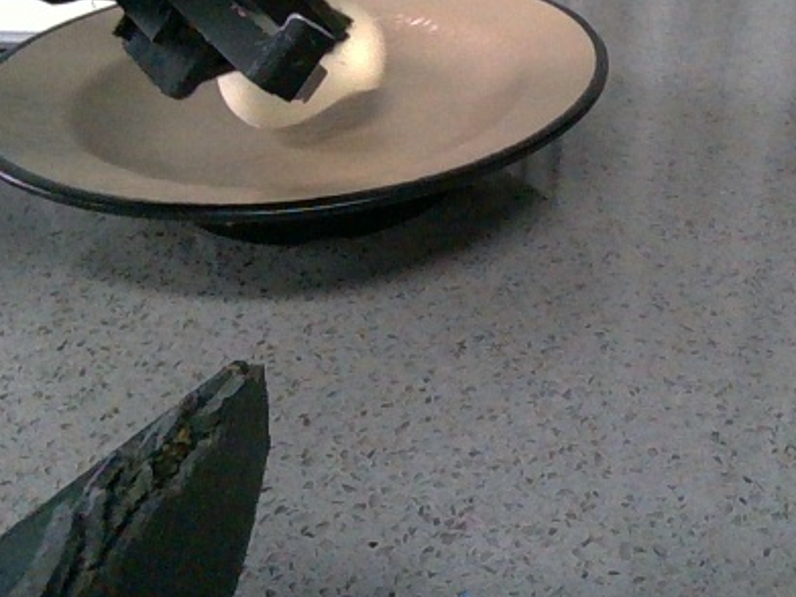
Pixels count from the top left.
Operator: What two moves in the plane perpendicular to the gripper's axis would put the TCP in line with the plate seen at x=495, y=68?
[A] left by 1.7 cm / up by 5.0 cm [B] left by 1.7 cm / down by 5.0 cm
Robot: B
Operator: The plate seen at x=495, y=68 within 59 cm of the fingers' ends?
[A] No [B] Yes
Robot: B
